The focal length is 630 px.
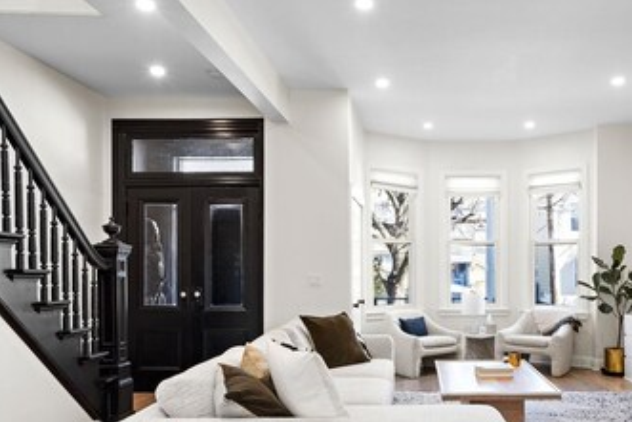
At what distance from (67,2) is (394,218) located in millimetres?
4338

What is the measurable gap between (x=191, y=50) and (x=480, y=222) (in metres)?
4.32

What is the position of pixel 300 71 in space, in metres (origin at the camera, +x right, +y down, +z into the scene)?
(-0.09, -1.14, 5.49)

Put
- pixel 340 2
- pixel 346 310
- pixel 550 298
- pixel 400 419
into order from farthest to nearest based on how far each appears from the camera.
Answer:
pixel 550 298 → pixel 346 310 → pixel 340 2 → pixel 400 419

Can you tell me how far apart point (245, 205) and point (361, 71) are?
1713 mm

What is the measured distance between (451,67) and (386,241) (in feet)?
9.67

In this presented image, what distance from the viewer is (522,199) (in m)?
7.72

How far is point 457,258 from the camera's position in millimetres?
7904

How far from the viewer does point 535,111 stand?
6425 mm

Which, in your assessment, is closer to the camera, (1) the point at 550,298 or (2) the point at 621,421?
(2) the point at 621,421

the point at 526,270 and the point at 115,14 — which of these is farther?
the point at 526,270

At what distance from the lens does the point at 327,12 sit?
169 inches

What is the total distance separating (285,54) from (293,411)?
11.0 ft

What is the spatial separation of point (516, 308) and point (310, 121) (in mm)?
3602

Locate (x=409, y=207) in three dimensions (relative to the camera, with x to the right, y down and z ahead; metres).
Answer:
(1.19, -0.04, 7.89)

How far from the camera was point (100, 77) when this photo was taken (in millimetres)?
5869

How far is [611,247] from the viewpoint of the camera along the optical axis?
6.57 m

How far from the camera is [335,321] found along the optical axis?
4.84 meters

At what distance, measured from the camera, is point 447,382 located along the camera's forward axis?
3.97 metres

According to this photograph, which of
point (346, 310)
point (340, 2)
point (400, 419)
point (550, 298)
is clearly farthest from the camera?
point (550, 298)

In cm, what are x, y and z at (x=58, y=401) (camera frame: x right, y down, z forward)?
(-158, 121, 416)

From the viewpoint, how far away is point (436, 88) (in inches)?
228

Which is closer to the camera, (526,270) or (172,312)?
(172,312)
